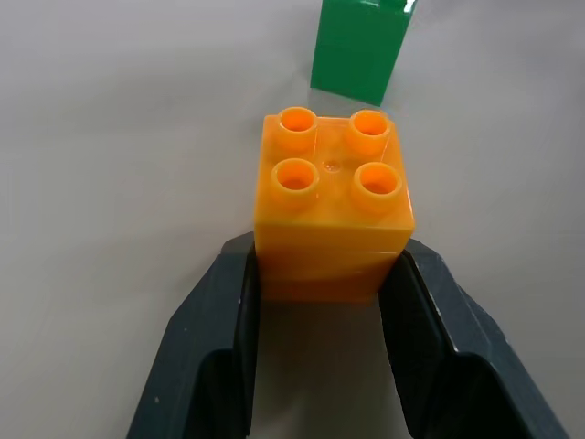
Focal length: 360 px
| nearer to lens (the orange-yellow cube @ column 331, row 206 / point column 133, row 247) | the orange-yellow cube @ column 331, row 206 |
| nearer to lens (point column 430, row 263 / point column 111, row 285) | point column 430, row 263 |
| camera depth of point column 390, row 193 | 7.1 cm |
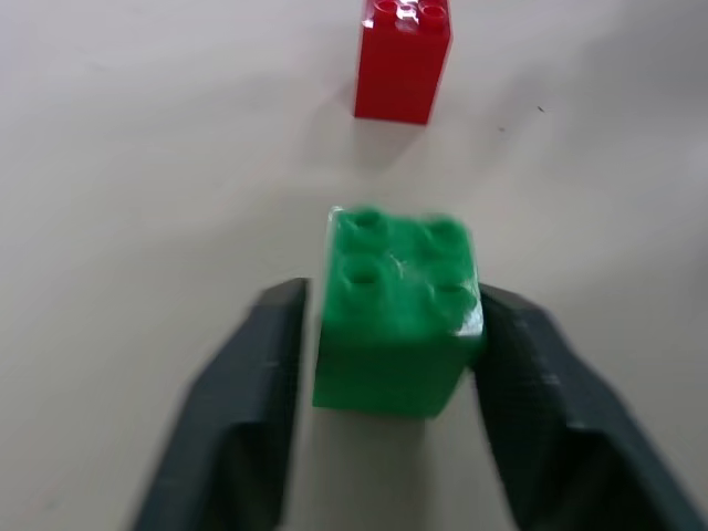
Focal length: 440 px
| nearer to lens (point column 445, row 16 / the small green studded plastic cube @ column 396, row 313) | the small green studded plastic cube @ column 396, row 313 |
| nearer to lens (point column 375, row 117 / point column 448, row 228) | point column 448, row 228 |
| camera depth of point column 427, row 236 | 9.6 cm |
